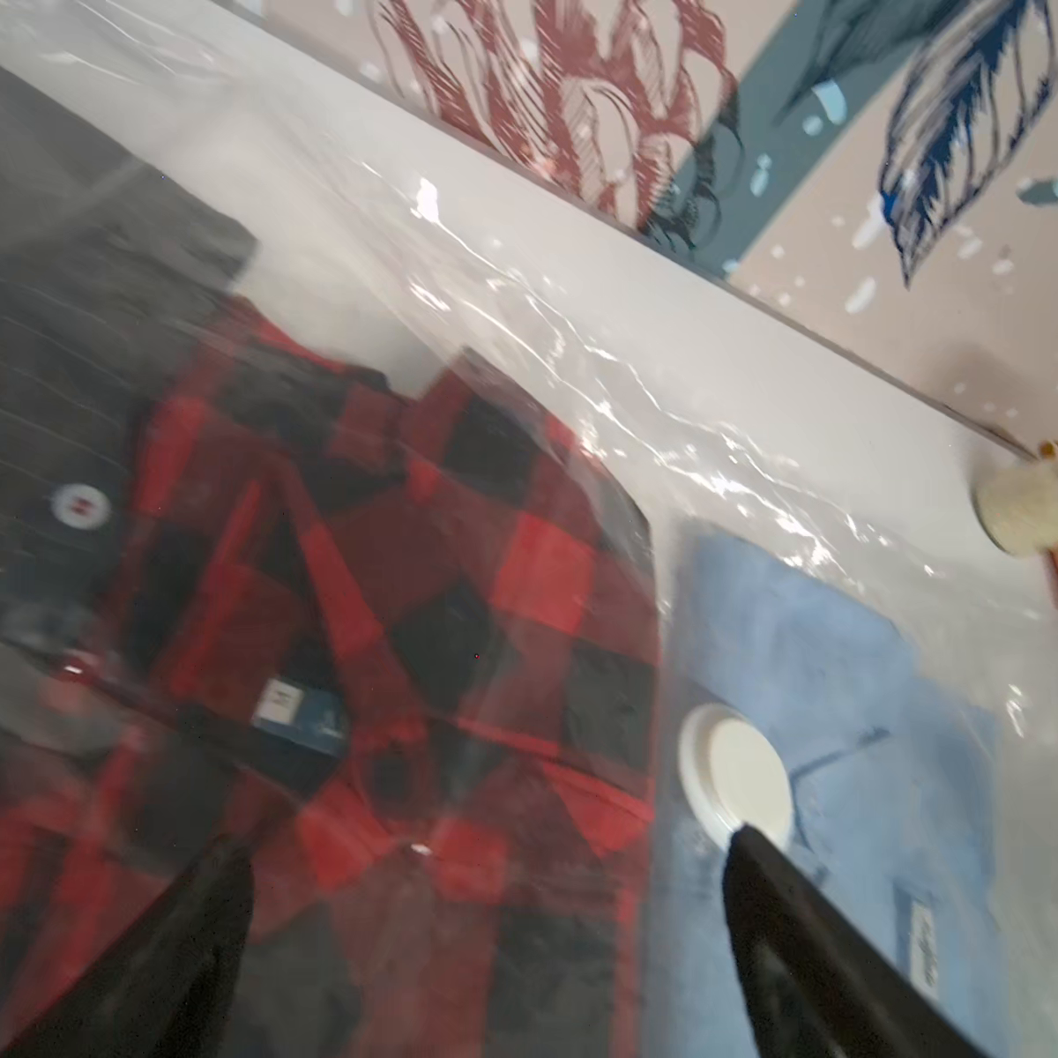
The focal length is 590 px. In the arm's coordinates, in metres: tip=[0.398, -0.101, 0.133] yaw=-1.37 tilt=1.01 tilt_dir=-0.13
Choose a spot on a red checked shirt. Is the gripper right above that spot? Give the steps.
Red checked shirt: at (301, 592)
Where the gripper would land: (336, 843)
Offset right in the image: about -0.018 m
Offset up in the image: about 0.067 m
Image right, in the arm's axes = (cos(yaw), sin(yaw)) = (cos(-1.37), sin(-1.37)) = (0.199, -0.980)
Image up, in the arm's axes = (-sin(yaw), cos(yaw)) = (0.980, 0.199)
Move = offset right * image right + offset up * image up = -0.018 * (0.199, -0.980) + 0.067 * (0.980, 0.199) = (0.062, 0.031) m
Target = tip + move = (0.398, -0.101) + (0.062, 0.031) = (0.460, -0.070) m
Length of the move = sqrt(0.062^2 + 0.031^2) = 0.069 m
Lined up (within 0.02 m)? 0.069 >= 0.02, so no
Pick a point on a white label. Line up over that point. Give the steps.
White label: at (278, 703)
Where the gripper would land: (336, 843)
Offset right in the image: about -0.020 m
Offset up in the image: about 0.035 m
Image right, in the arm's axes = (cos(yaw), sin(yaw)) = (cos(-1.37), sin(-1.37)) = (0.199, -0.980)
Image up, in the arm's axes = (-sin(yaw), cos(yaw)) = (0.980, 0.199)
Move = offset right * image right + offset up * image up = -0.020 * (0.199, -0.980) + 0.035 * (0.980, 0.199) = (0.030, 0.027) m
Target = tip + move = (0.398, -0.101) + (0.030, 0.027) = (0.428, -0.074) m
Length of the move = sqrt(0.030^2 + 0.027^2) = 0.040 m
Lined up before moving (within 0.02 m)? 0.040 >= 0.02, so no
